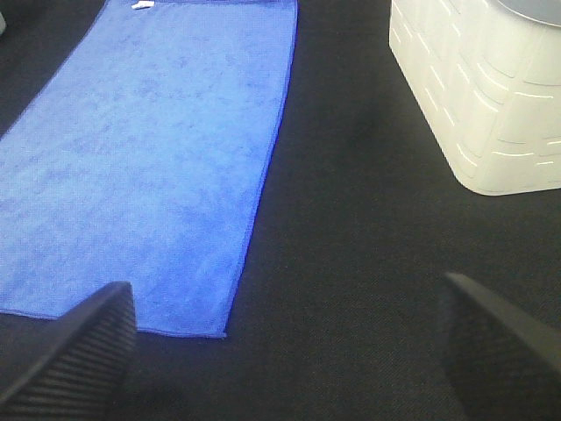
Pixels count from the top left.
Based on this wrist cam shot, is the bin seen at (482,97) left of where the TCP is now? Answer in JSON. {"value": false}
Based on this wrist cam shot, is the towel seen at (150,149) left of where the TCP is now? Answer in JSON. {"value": true}
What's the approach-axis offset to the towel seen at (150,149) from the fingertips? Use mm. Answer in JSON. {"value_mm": 405}
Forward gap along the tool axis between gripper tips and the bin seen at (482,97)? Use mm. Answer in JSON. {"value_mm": 282}
